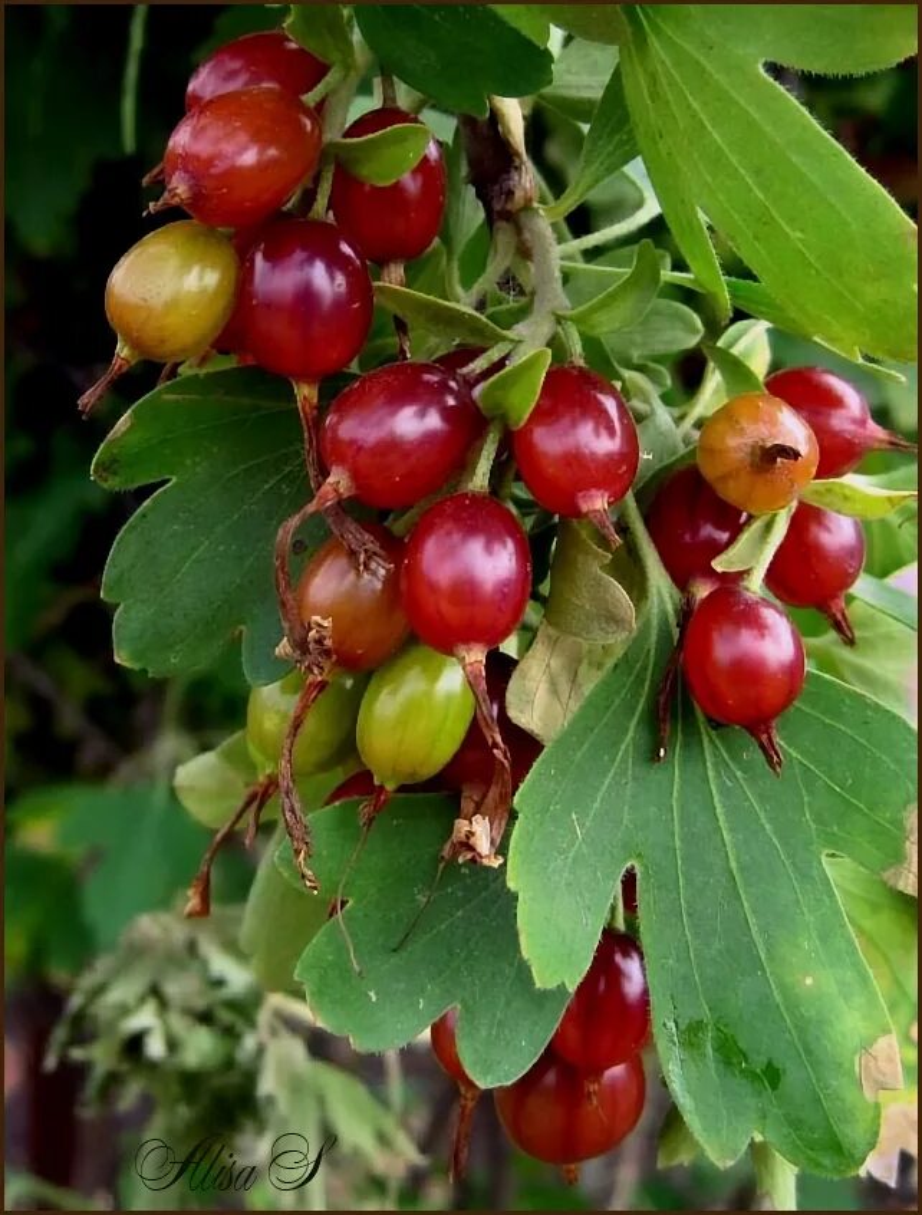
In this image, the depth of the glossy red berry at pixel <743, 662> is roughly fifteen centimetres.
The distance between the lens and the green leaf at pixel <724, 894> is sixteen centimetres.
The gooseberry berry at pixel <167, 299> is at a depth of fifteen centimetres.
The berry with dried stem tip at pixel <470, 619> appears at a camera distance of fifteen centimetres.
The photo places the green gooseberry at pixel <414, 715> at a depth of fifteen centimetres.
The scene depth at the surface at <721, 455> is sixteen centimetres.
